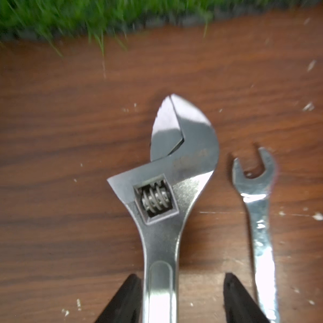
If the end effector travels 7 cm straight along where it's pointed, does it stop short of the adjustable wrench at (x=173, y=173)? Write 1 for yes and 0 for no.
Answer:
0
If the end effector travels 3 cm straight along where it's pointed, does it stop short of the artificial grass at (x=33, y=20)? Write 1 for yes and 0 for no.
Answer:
1
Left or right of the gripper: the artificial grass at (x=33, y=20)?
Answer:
Left, no doubt.
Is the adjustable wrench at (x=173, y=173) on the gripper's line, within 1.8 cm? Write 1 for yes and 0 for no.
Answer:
0
